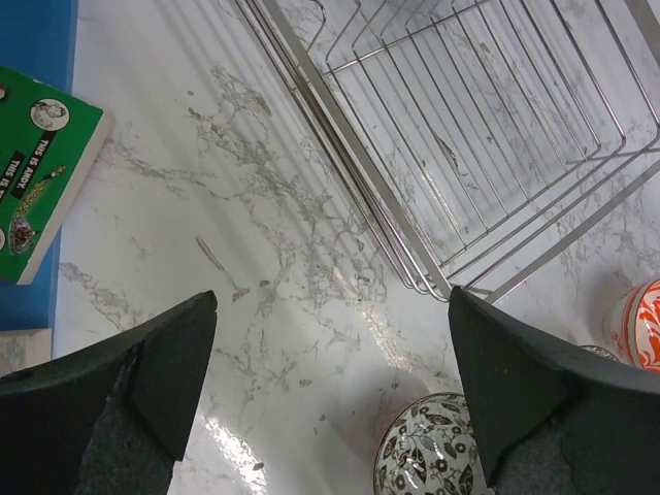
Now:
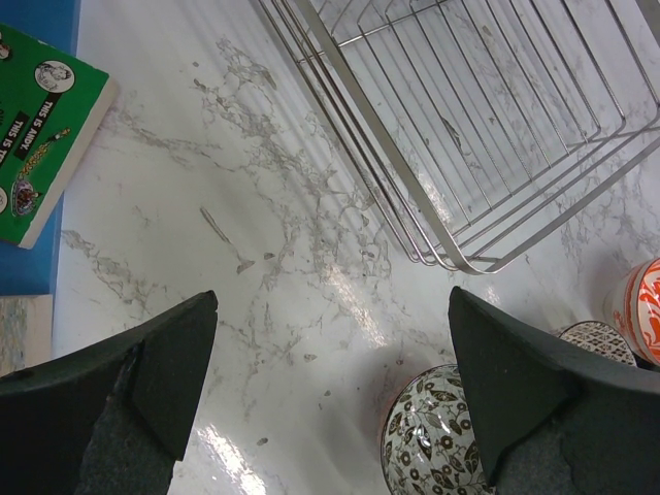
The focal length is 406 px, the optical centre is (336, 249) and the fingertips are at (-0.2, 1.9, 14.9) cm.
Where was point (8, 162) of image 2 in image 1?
[6, 201]
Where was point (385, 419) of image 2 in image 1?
[380, 443]
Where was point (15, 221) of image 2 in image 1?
[14, 259]
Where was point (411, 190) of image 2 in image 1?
[397, 217]
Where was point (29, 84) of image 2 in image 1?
[25, 123]
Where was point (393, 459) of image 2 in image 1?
[387, 483]
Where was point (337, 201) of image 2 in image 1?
[333, 226]
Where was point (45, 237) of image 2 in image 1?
[43, 272]
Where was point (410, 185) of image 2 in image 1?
[395, 211]
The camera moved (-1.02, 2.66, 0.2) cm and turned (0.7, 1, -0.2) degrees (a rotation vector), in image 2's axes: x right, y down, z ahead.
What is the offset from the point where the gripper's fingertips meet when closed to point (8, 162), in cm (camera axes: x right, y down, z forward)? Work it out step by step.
In image 1: (6, 201)
Lens distortion: small
Corrected for the turn = (6, 201) rotated by (-0.7, -1, 0.2) degrees = (-5, 204)
Disparity in y = 204 - 162 = 42 px
Pixels from centre = 204 - 249 = -45 px
Depth = (focal length * move down - pixels from centre * move ahead) / disparity = (406 * 2.66 - (-45) * 0.2) / 42 = (1079.96 - (-9)) / 42 = 1088.96 / 42 = 25.9 cm
Right of the camera: about -21.2 cm
Down from the camera: about -5.7 cm
Offset = (right, down, depth) - fingertips = (-21.2, -5.7, 25.9) - (-0.2, 1.9, 14.9) = (-21.0, -7.6, 11.0) cm
Is that point where the fingertips would close? no
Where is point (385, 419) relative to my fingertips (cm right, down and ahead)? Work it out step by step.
In image 1: (380, 443)
Lens distortion: small
Corrected for the turn = (380, 443) rotated by (-0.7, -1, 0.2) degrees = (372, 449)
Disparity in y = 449 - 419 = 30 px
Pixels from centre = 449 - 249 = 200 px
Depth = (focal length * move down - pixels from centre * move ahead) / disparity = (406 * 2.66 - 200 * 0.2) / 30 = (1079.96 - 40) / 30 = 1039.96 / 30 = 34.7 cm
Right of the camera: about 4.3 cm
Down from the camera: about 14.7 cm
Offset = (right, down, depth) - fingertips = (4.3, 14.7, 34.7) - (-0.2, 1.9, 14.9) = (4.5, 12.8, 19.8) cm
Is that point where the fingertips would close? no
